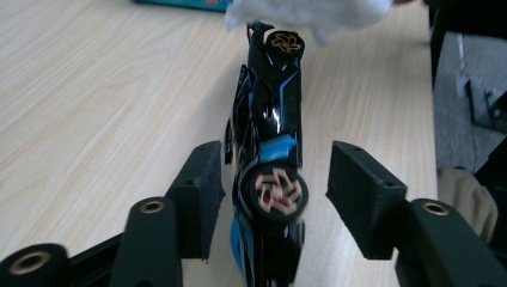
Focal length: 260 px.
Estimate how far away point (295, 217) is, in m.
0.079
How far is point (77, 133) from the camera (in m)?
0.181
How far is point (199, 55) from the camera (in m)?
0.233
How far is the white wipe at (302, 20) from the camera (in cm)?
11.6
